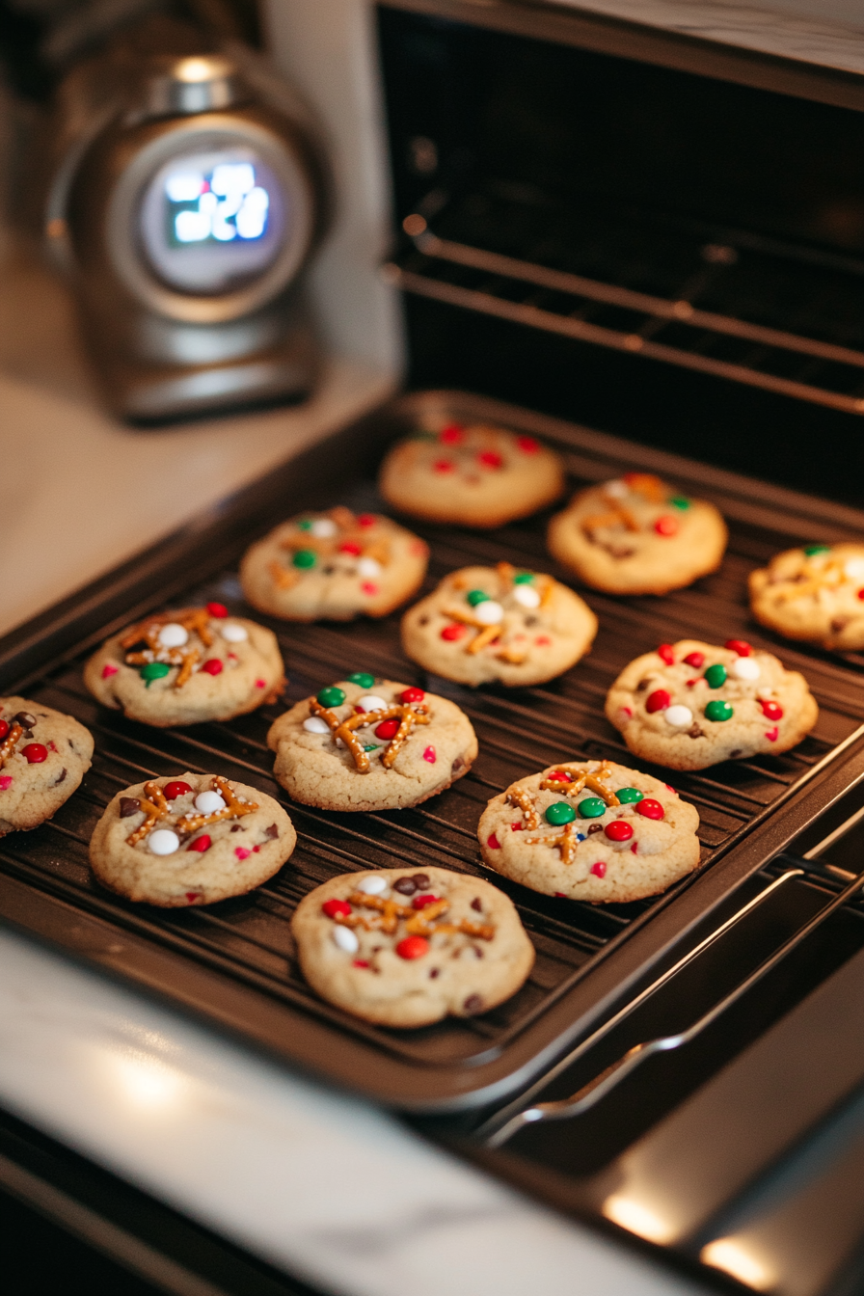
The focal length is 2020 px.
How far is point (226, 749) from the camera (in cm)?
75.9
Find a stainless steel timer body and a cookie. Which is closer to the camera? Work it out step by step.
Stainless steel timer body: pixel (192, 233), depth ≈ 83.2 cm
Cookie: pixel (411, 946), depth ≈ 65.8 cm
Depths: 65.8 < 83.2
Closer to the camera: cookie
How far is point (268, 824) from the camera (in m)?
0.707
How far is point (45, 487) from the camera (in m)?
0.863
